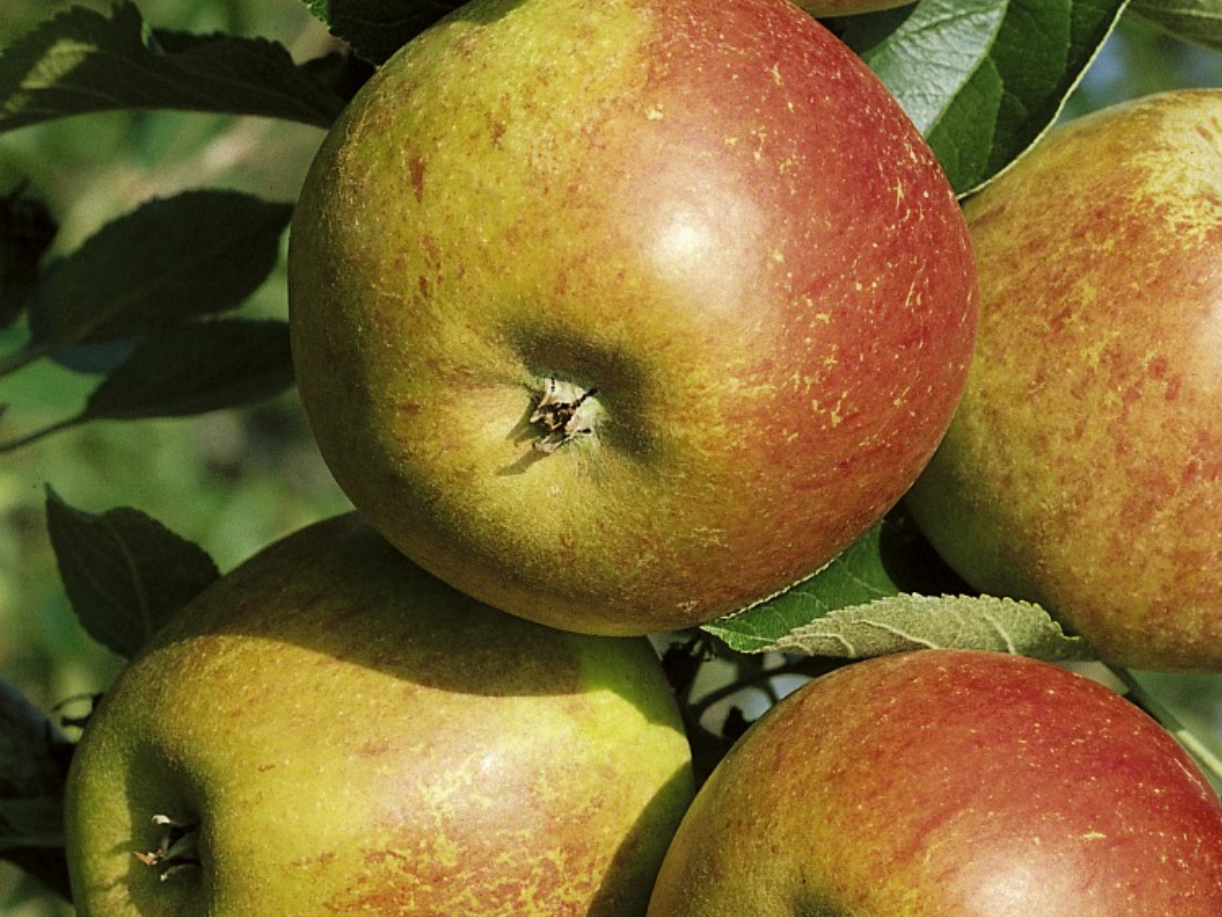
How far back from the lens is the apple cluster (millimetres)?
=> 327 millimeters.
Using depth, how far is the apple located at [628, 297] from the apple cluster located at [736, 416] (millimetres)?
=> 18 millimeters.
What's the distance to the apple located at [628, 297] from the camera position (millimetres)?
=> 321 millimeters.
